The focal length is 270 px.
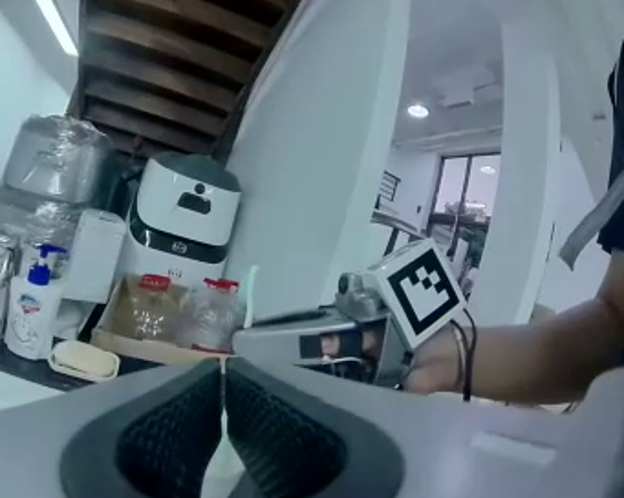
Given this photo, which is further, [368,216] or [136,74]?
[136,74]

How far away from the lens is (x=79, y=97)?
58.67 inches

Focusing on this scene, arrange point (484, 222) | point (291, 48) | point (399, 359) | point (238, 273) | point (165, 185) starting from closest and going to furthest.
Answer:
1. point (399, 359)
2. point (165, 185)
3. point (238, 273)
4. point (291, 48)
5. point (484, 222)

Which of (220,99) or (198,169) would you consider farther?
(220,99)

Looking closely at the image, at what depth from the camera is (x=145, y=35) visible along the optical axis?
1.260 m

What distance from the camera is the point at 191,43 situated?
1.422 metres

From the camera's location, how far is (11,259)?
0.769 feet

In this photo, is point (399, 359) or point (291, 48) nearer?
point (399, 359)

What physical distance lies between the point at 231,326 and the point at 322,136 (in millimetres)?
842

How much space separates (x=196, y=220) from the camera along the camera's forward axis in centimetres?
124.2

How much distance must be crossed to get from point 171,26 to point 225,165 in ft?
4.291

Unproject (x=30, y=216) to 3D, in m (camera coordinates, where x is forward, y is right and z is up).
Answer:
(0.876, -1.331, 0.139)

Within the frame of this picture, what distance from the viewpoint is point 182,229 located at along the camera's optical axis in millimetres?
1208

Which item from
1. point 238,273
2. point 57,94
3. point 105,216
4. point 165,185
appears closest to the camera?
point 105,216

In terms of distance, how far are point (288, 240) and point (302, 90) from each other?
84.3 centimetres

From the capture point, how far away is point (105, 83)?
4.988 feet

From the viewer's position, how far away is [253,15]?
1367 millimetres

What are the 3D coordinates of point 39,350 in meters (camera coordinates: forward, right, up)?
(0.254, -0.366, -0.156)

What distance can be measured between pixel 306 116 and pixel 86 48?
1.658 meters

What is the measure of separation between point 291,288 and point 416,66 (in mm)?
5641

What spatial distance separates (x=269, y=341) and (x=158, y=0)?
1.945 metres

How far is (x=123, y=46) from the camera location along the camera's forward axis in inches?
51.67

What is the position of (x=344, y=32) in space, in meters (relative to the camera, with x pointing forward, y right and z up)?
(1.080, 0.205, 0.965)
